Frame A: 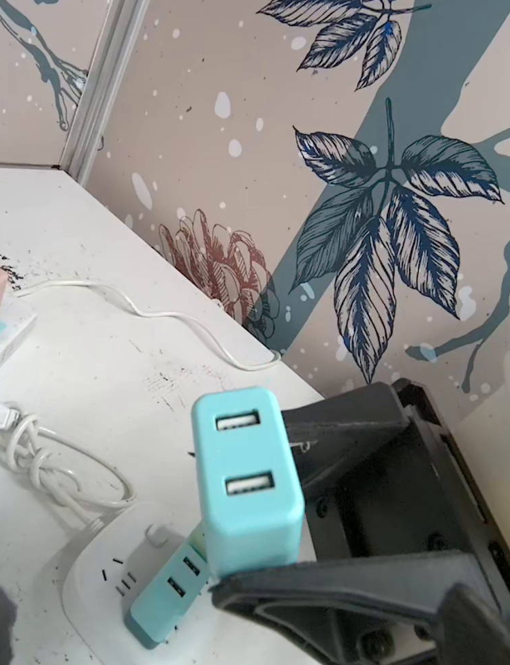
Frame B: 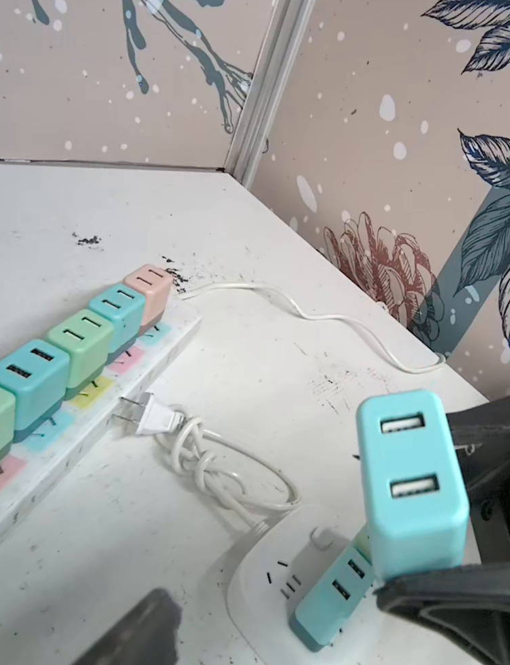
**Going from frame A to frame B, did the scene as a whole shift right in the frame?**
yes

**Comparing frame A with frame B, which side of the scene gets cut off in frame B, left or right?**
right

